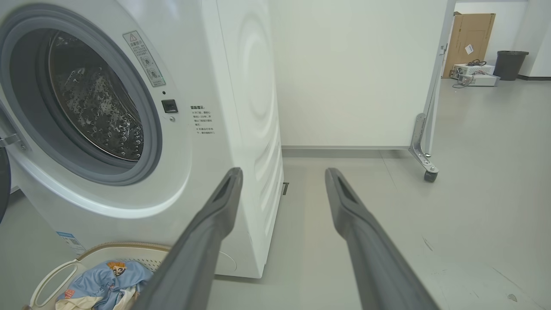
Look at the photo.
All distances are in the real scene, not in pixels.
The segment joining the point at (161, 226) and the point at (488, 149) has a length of 1.52 m.
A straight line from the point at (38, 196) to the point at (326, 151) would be 1.21 m long.
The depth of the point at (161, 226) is 0.49 m.
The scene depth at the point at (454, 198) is 0.79 m.
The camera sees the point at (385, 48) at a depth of 0.83 m.
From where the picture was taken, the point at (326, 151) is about 1.28 m away.
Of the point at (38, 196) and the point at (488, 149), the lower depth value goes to the point at (38, 196).
